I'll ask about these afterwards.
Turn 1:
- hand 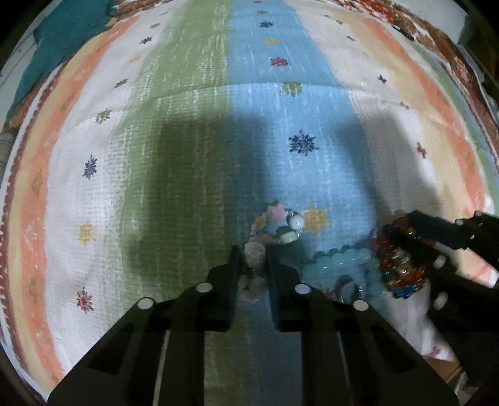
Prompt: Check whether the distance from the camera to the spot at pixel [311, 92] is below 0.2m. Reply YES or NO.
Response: YES

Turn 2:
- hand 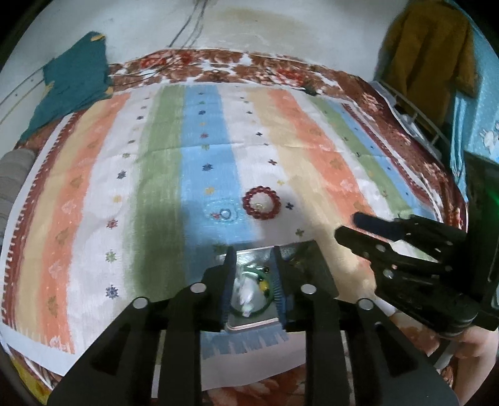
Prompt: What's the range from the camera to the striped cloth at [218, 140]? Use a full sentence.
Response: In this image, the depth of the striped cloth at [218, 140] is roughly 0.437m.

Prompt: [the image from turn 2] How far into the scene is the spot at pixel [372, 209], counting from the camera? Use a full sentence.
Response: The estimated depth of the spot at pixel [372, 209] from the camera is 0.410m.

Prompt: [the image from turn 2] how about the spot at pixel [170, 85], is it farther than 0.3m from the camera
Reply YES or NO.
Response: YES

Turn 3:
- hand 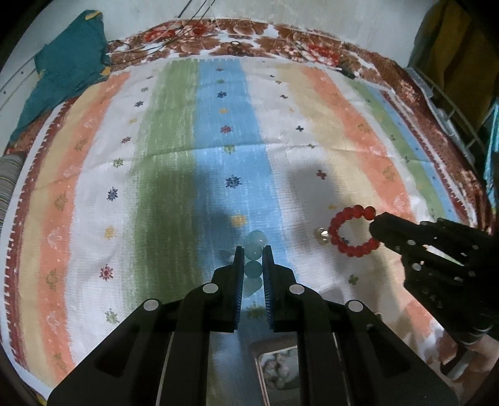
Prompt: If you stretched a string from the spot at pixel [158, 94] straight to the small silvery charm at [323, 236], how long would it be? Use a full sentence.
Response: distance from the spot at pixel [158, 94] to the small silvery charm at [323, 236] is roughly 0.439m

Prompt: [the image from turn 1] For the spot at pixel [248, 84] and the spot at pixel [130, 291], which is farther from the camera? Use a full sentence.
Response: Of the spot at pixel [248, 84] and the spot at pixel [130, 291], the one farther from the camera is the spot at pixel [248, 84].

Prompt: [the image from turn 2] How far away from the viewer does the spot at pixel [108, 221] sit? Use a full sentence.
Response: The spot at pixel [108, 221] lies at roughly 0.266m from the camera.

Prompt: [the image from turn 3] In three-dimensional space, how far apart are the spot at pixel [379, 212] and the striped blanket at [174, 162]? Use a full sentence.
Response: The actual distance between the spot at pixel [379, 212] and the striped blanket at [174, 162] is close to 0.356m.

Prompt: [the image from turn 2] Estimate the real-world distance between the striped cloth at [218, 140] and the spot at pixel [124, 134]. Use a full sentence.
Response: The spot at pixel [124, 134] lies at a distance from the striped cloth at [218, 140] of about 0.260m.

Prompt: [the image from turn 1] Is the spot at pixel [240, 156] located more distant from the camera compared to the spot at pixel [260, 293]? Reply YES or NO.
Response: YES

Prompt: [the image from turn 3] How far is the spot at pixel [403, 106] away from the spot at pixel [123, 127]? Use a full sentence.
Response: The straight-line distance between the spot at pixel [403, 106] and the spot at pixel [123, 127] is 1.040m.

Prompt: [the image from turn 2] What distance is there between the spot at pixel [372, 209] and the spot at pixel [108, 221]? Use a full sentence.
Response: Taking depth into account, the spot at pixel [372, 209] and the spot at pixel [108, 221] are 0.567m apart.

